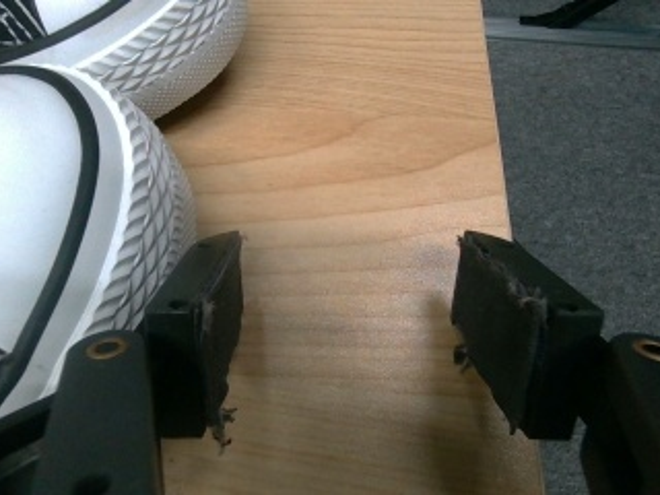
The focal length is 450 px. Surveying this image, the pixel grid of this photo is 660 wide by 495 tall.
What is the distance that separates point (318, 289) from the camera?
114mm

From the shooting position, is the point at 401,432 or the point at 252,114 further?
the point at 252,114

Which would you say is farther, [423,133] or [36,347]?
[423,133]

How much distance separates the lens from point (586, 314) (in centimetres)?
6.6

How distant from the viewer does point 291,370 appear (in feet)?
0.339

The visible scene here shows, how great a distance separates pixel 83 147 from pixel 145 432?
0.185 ft

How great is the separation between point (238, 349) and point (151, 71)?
7.5cm

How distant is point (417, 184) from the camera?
13.1 centimetres

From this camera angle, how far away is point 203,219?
0.407ft

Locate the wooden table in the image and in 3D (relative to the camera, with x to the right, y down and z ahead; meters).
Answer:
(351, 155), at (0.006, -0.028, 0.136)

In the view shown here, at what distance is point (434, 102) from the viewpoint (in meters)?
0.148

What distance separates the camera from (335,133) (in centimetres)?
14.1

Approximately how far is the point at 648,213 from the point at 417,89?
0.934 m

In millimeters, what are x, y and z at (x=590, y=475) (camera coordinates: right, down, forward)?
(38, 33, 67)

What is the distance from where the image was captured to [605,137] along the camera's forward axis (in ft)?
3.227

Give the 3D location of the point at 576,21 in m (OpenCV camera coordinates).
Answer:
(0.628, -0.578, 1.175)

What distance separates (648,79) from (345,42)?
1.212 metres

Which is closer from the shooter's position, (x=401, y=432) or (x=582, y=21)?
(x=401, y=432)
